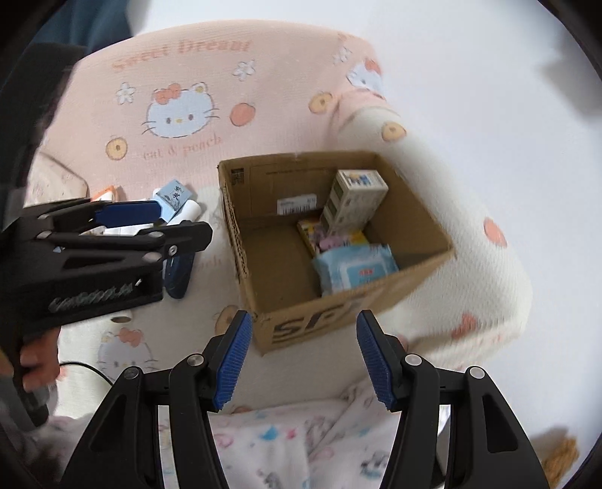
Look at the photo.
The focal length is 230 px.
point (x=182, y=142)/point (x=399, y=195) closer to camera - point (x=399, y=195)
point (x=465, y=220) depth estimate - 31.3 cm
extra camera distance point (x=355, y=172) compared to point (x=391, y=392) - 33.3 cm
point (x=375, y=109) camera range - 45.7 cm
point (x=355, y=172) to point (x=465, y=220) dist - 21.8 cm
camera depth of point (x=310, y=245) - 44.8 cm
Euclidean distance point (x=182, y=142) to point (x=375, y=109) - 48.9 cm
